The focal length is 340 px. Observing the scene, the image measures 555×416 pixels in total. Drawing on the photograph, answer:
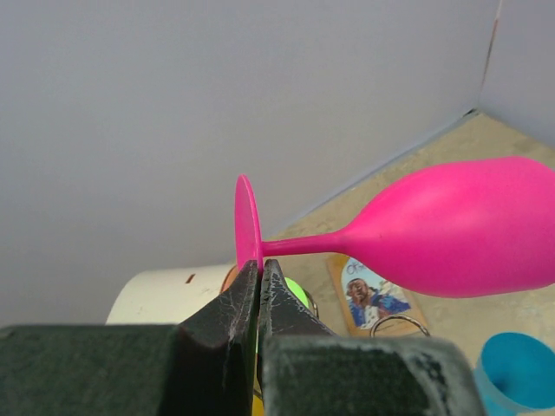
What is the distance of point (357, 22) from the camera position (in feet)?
1.948

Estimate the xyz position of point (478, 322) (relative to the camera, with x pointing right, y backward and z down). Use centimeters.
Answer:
(33.6, -57.1, 19.1)

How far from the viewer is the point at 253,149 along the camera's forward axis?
25.53 inches

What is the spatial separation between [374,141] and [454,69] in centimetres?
25.2

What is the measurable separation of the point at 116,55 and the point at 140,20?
0.185ft

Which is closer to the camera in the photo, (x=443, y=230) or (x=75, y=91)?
(x=443, y=230)

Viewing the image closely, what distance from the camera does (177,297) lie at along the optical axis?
1.485ft

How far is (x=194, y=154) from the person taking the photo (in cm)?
59.6

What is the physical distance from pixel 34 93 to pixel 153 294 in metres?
0.306

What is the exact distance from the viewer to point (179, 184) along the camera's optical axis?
61.5cm

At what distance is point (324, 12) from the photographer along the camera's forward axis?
55.5cm

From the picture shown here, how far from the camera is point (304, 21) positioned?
0.548 meters

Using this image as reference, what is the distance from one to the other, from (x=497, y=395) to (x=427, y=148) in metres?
0.604

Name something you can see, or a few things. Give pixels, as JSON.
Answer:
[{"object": "pink wine glass", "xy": [451, 229]}]

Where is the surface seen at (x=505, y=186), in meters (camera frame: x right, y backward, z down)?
(0.109, -0.163, -0.012)

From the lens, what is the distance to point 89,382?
3.0 cm

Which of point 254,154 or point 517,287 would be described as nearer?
point 517,287
